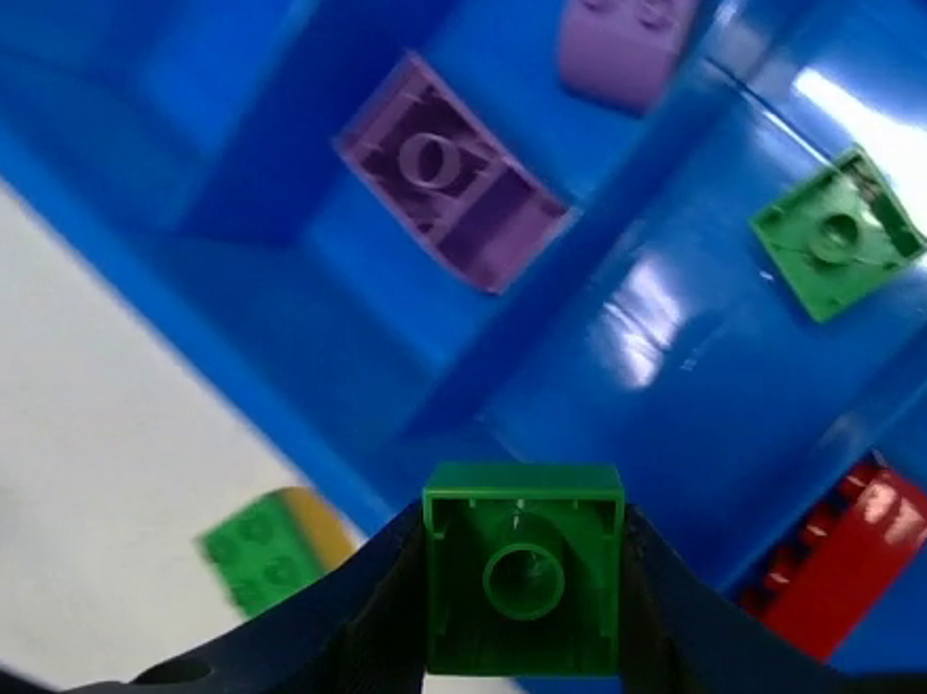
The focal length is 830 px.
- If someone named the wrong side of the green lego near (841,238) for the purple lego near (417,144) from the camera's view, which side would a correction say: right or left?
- Left.
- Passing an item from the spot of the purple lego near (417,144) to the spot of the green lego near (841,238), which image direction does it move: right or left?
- Right.
